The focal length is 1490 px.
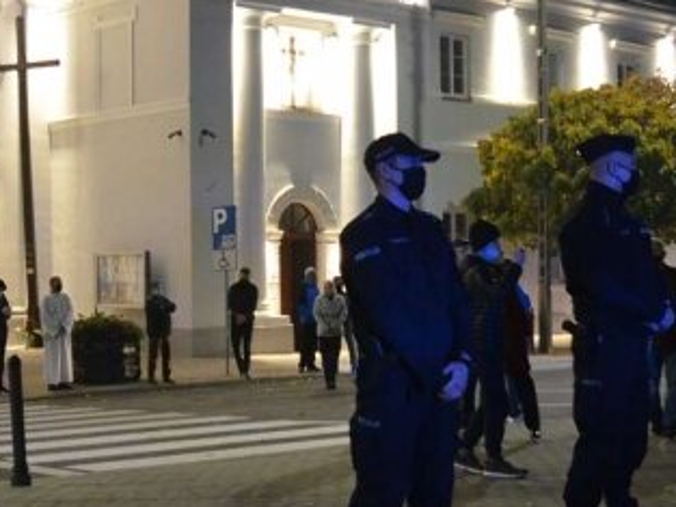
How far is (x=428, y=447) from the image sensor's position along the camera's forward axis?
6.03 meters

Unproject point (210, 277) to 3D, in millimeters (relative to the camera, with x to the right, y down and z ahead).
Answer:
(-2696, 502, 31301)

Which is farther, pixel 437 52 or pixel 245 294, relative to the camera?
pixel 437 52

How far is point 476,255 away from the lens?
38.7ft

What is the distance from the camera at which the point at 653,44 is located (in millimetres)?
46321

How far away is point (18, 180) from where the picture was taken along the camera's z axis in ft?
111

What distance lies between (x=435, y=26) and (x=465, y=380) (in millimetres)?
33858

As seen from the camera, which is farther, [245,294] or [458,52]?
[458,52]

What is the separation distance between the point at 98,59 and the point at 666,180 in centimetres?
1342

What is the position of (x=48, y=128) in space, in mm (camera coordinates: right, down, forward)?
(-6808, -2947, 34737)

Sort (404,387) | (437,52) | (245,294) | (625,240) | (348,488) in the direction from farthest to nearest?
(437,52)
(245,294)
(348,488)
(625,240)
(404,387)

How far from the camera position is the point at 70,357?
79.1ft

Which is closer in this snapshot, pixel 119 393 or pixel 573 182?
pixel 119 393

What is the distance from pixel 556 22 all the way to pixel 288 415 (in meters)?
27.0

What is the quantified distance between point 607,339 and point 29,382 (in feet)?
62.9

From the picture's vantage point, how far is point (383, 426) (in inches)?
232

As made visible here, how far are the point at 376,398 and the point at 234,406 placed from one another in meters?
14.0

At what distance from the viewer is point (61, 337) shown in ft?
75.1

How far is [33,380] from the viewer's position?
2555 cm

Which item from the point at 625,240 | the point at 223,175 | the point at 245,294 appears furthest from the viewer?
the point at 223,175

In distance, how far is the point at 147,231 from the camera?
32335 millimetres

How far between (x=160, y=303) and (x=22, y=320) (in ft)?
29.1

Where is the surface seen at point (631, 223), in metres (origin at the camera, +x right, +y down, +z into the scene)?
(1.46, -0.15, 7.45)
